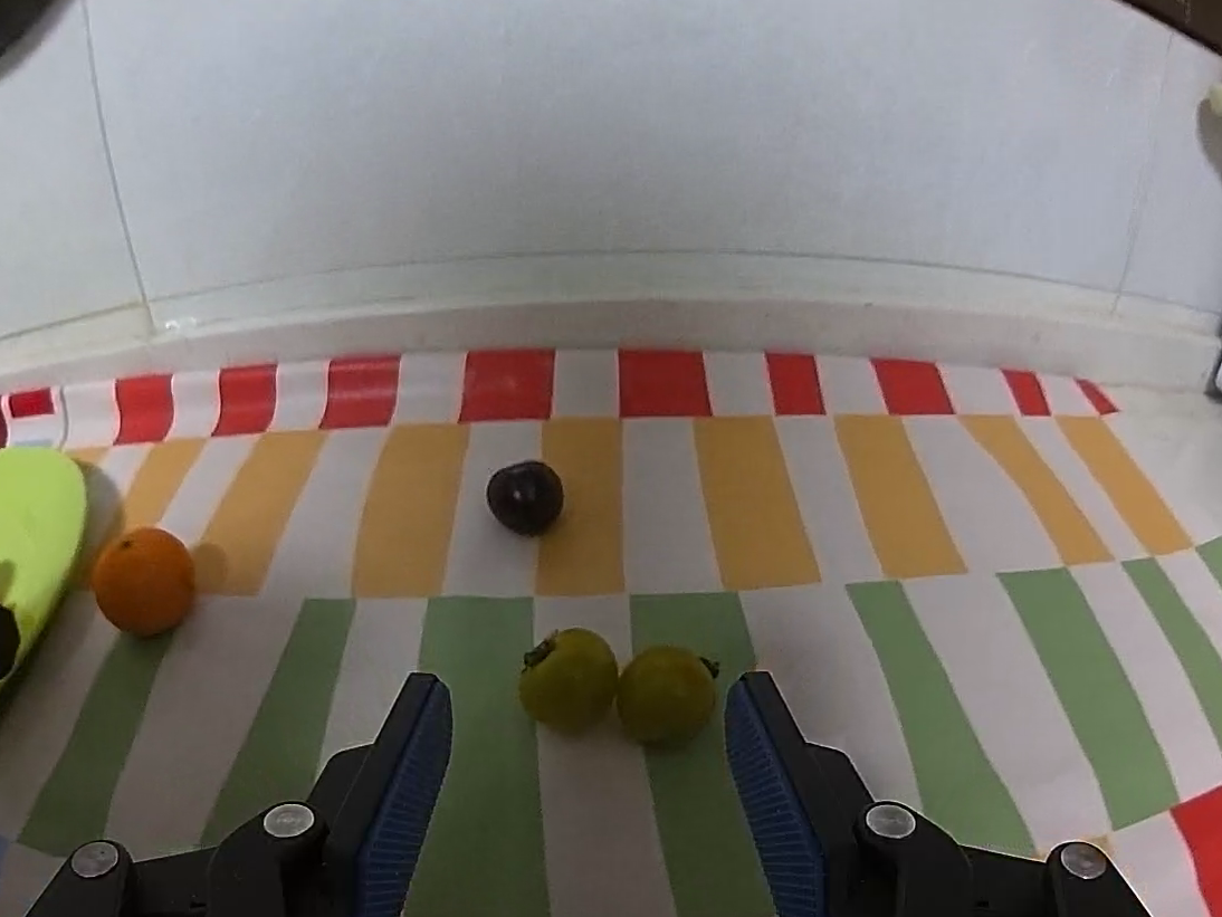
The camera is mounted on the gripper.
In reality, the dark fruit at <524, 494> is 2.8 centimeters wide.
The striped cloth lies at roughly 23.1 centimeters from the camera.
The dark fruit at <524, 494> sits 24.9 centimeters from the camera.
